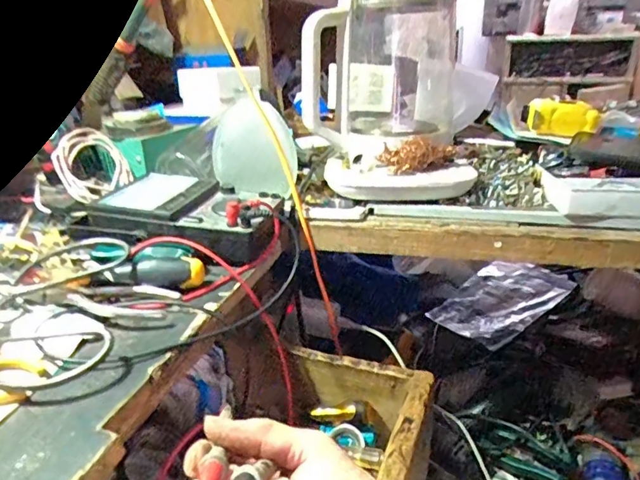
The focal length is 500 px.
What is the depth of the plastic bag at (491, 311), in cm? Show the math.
Endpoints: (425, 315), (575, 284)
True span ≈ 25.2 cm
Span in the image = √((575 - 425)² + (315 - 284)²) = 153 px
Distance from the camera = focal length × true span / span in the image = 500 × 25.2 / 153 = 82.4 cm
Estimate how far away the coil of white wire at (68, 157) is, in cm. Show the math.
Endpoints: (71, 130), (106, 194)
True span ≈ 8.4 cm
Span in the image = √((106 - 71)² + (194 - 130)²) = 73 px
Distance from the camera = focal length × true span / span in the image = 500 × 8.4 / 73 = 57.5 cm
